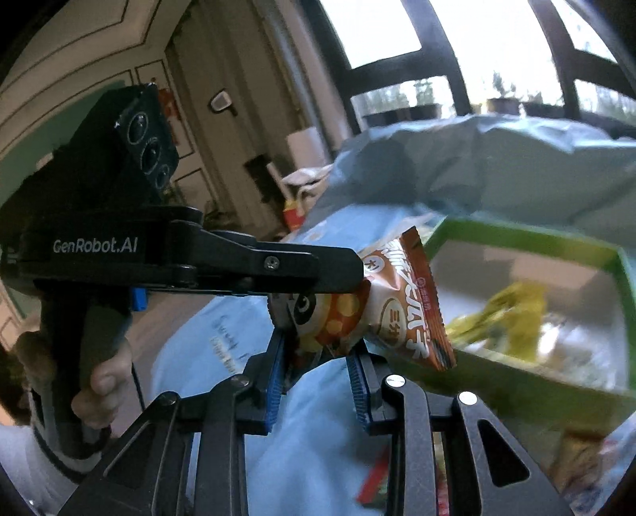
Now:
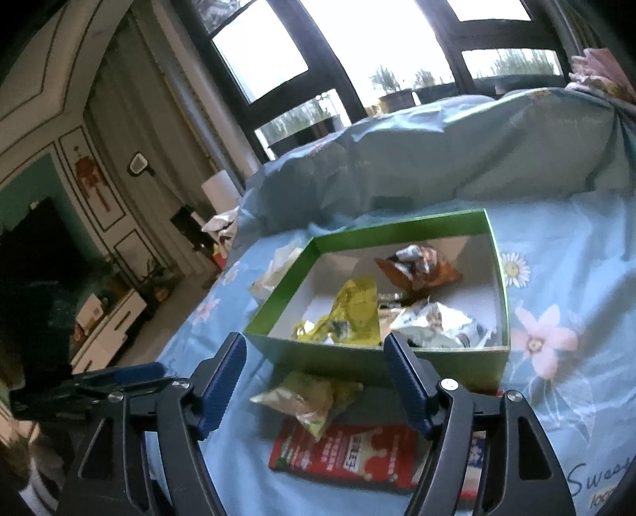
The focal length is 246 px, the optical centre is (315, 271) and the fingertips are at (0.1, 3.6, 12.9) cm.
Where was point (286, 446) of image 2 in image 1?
[391, 478]
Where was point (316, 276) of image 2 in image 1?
[439, 262]
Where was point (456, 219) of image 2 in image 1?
[593, 250]
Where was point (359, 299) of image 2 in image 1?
[526, 309]
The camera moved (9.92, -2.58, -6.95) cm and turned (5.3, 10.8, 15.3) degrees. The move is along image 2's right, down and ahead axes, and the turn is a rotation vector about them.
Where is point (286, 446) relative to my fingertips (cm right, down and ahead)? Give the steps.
Match in image 1: (391, 478)
Lens distortion: too large to triangulate
Depth ~ 19.3 cm
Right of the camera ~ -2.8 cm
Down from the camera ~ 16.9 cm
Offset = (right, down, depth) - fingertips = (-2.8, 16.9, 19.3) - (0.1, 3.6, 12.9) = (-2.9, 13.3, 6.4) cm
If I closed now, would that point be between the fingertips? no
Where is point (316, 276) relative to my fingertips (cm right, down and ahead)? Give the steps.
Match in image 1: (439, 262)
Lens distortion: too large to triangulate
Depth ~ 39.6 cm
Right of the camera = (x - centre x) * depth / focal length = (316 - 315) * 39.6 / 246 = 0.2 cm
Down from the camera = (y - centre y) * depth / focal length = (276 - 271) * 39.6 / 246 = 0.8 cm
Offset = (right, down, depth) - fingertips = (0.2, 0.8, 39.6) - (0.1, 3.6, 12.9) = (0.1, -2.8, 26.7) cm
If I closed now, would that point be between the fingertips? no
